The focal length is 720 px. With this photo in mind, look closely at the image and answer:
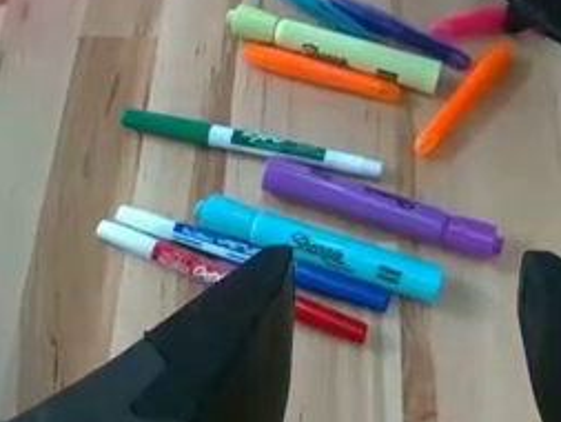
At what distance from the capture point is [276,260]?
0.329ft

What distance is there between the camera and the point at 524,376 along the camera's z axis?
327 millimetres

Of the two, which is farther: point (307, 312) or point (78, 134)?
point (78, 134)

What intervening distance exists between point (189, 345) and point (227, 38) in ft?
1.153

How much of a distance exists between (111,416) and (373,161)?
12.39 inches

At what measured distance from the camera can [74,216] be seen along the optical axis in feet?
1.196

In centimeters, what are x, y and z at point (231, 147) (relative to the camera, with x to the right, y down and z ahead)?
(-2.4, -3.3, 37.3)

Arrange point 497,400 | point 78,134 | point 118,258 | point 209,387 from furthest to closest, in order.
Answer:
point 78,134
point 118,258
point 497,400
point 209,387

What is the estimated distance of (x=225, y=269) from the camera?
34.3 centimetres

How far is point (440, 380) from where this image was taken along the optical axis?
12.93 inches

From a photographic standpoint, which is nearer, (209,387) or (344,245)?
(209,387)

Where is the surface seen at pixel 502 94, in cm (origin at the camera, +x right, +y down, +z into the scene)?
(12.5, -6.5, 39.0)

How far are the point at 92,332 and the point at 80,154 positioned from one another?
0.093 meters

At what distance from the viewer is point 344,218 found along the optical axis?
36.0 centimetres

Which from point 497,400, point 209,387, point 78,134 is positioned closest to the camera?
point 209,387

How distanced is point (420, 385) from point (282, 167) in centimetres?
12.2

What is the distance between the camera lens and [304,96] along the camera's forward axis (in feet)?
1.284

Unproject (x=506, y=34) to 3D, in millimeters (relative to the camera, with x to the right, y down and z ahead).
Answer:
(133, -104, 407)

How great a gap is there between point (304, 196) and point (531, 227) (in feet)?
0.382

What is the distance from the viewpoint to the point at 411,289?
33.3cm

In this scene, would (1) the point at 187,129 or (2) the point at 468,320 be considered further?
(1) the point at 187,129

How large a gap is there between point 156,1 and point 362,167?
0.161 meters

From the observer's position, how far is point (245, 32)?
398 mm
